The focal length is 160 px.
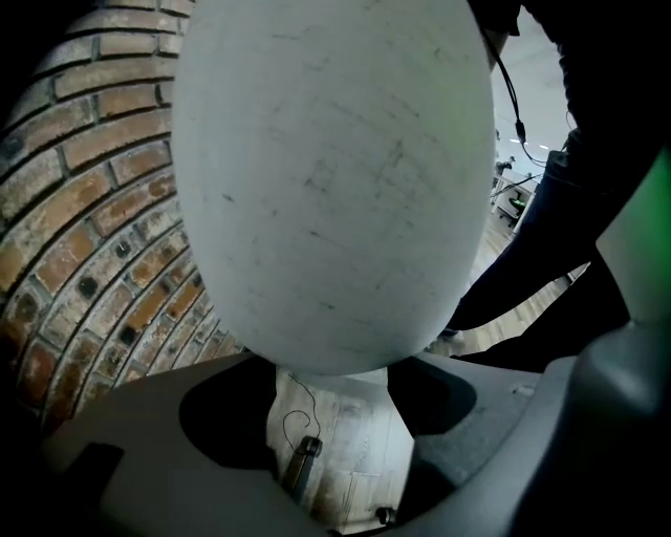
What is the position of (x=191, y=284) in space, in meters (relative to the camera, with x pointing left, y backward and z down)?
(0.348, -0.310, 0.035)

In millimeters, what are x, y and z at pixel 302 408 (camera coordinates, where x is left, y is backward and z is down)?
(121, -485, 524)

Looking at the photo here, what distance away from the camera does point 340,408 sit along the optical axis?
494mm

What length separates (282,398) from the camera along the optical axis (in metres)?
0.51

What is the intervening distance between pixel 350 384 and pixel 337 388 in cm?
5.8

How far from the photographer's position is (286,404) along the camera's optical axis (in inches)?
19.29

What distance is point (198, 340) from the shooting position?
335 millimetres

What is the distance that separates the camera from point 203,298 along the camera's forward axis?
1.154 feet

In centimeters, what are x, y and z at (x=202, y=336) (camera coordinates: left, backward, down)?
(36.7, -35.1, 18.4)

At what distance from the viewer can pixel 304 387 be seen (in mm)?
544

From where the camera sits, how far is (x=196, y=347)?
12.86 inches

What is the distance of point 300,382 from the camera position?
557 millimetres

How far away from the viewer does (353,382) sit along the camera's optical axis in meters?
0.57
